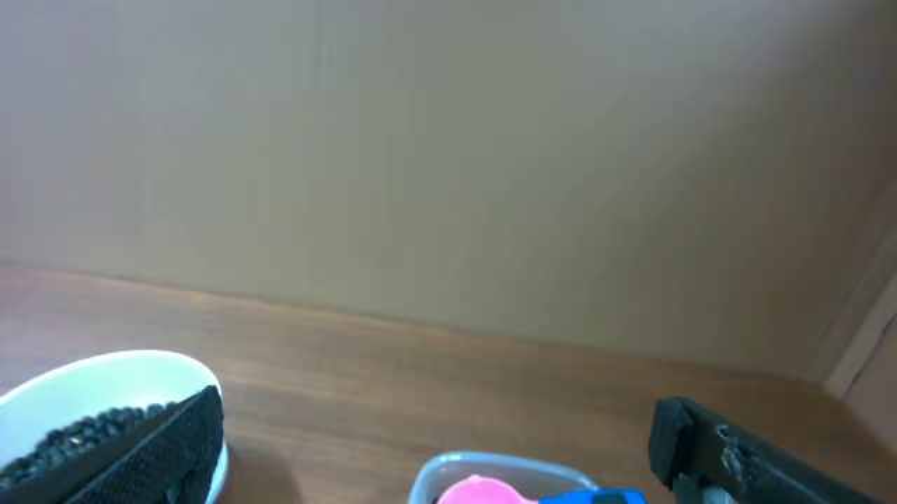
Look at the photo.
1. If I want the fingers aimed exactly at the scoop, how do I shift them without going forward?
3.0 cm to the right, 26.1 cm down
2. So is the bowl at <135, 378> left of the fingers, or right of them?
left
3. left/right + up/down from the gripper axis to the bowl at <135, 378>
28.9 cm to the left, 21.1 cm down
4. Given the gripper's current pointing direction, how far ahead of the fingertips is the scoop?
19.0 cm
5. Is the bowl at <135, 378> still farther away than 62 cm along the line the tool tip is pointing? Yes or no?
no
